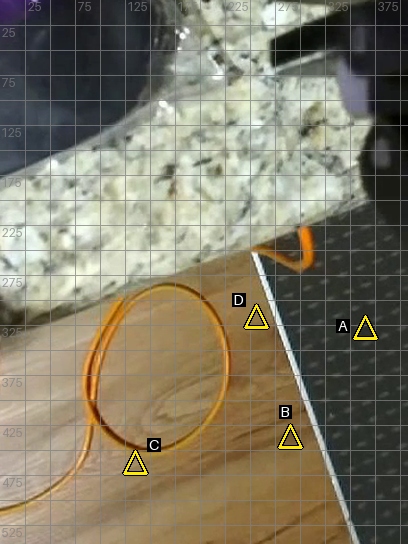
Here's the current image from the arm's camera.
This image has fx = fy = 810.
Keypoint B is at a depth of 115.6 centimeters.
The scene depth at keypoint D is 114.5 centimeters.
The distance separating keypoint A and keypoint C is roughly 36.6 centimeters.
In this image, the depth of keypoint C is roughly 112.6 centimeters.
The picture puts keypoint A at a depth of 116.5 centimeters.
